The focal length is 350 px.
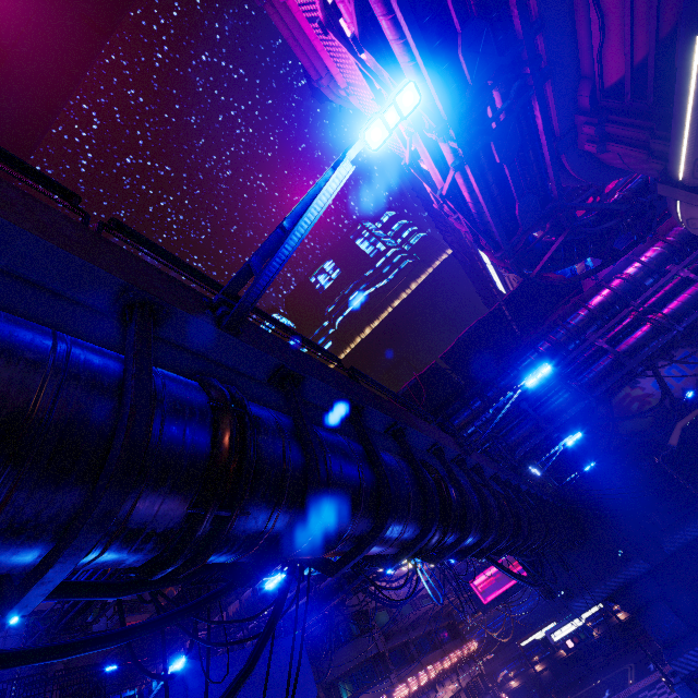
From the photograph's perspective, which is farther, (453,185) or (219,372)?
(453,185)

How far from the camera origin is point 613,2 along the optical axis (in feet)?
24.0

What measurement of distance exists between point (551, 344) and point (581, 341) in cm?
146

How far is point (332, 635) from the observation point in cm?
2148

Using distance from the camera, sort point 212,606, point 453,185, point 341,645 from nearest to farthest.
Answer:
point 453,185 < point 212,606 < point 341,645

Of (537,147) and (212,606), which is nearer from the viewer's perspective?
(537,147)

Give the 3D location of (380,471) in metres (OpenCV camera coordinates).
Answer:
(0.44, 1.75, 4.96)

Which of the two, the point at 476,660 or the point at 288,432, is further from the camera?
the point at 476,660

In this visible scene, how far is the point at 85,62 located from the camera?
136 feet

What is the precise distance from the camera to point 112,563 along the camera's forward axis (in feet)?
8.91

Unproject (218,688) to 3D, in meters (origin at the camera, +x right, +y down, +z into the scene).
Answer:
(-5.69, 14.84, 15.24)

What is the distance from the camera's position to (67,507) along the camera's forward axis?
2.24m

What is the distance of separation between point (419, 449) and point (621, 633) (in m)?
69.5

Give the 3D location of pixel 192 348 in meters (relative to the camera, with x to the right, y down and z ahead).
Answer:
(-1.73, -0.01, 3.85)

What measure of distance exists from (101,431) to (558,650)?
77317 mm

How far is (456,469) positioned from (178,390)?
8.97 metres

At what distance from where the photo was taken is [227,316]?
3.89 meters

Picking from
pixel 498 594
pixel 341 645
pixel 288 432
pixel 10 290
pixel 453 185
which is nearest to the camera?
pixel 10 290

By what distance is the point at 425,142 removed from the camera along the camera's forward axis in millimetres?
10133

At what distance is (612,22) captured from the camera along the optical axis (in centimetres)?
762

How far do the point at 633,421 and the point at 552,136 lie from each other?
26244mm

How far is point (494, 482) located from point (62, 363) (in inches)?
531

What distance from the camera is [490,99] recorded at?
33.3 feet
